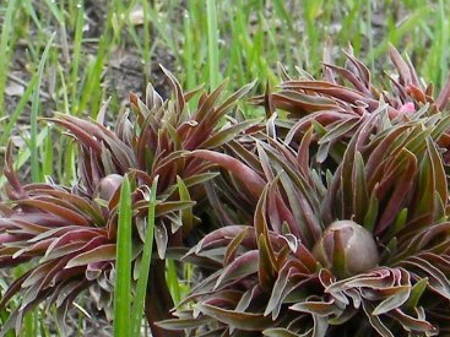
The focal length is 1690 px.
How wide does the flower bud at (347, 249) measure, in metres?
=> I'd put it at 0.017m.
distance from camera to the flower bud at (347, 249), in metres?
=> Its depth is about 0.436m.
